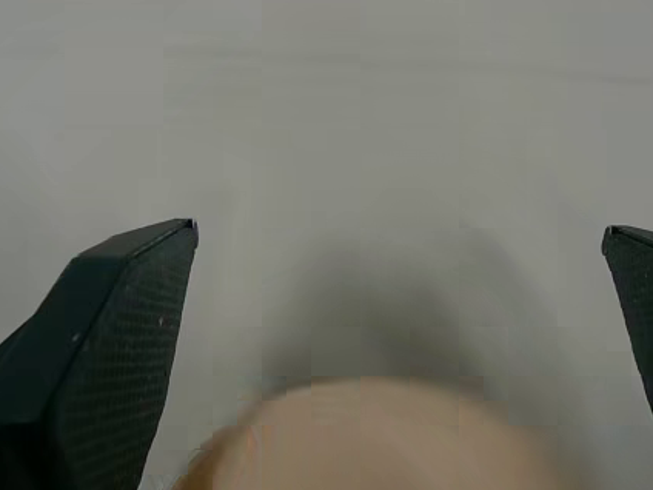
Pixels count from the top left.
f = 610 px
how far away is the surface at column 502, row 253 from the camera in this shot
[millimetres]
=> 140
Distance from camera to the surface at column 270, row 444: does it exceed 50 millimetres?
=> yes
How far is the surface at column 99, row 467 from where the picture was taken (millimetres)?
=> 68
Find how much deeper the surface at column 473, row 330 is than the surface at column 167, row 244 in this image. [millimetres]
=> 41
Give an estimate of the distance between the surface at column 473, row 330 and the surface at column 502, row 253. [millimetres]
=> 22
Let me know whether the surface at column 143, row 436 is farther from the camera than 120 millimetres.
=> no
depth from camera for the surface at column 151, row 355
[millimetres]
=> 84
